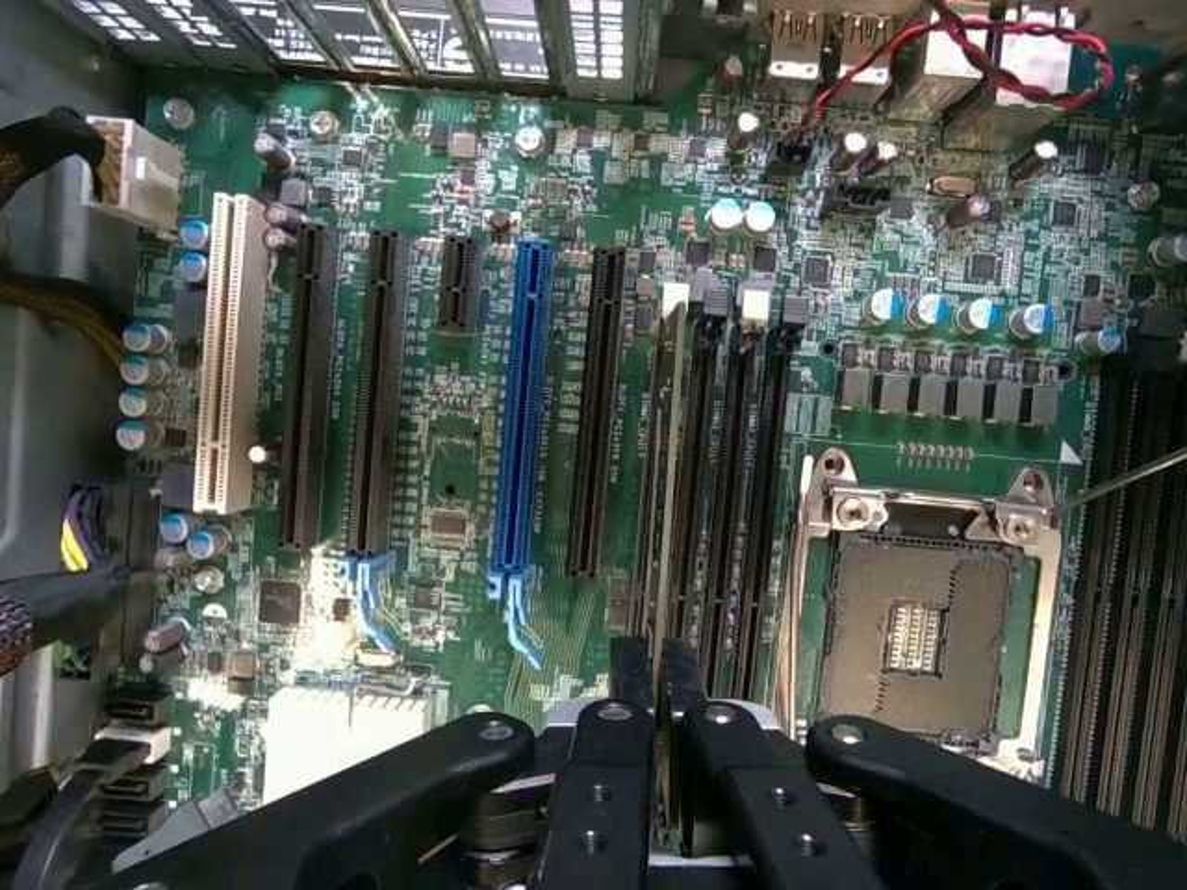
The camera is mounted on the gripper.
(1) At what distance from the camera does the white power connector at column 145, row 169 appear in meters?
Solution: About 0.183 m.
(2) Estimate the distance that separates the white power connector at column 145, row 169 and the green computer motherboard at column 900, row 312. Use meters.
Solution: About 0.202 m.
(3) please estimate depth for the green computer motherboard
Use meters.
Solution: About 0.202 m.
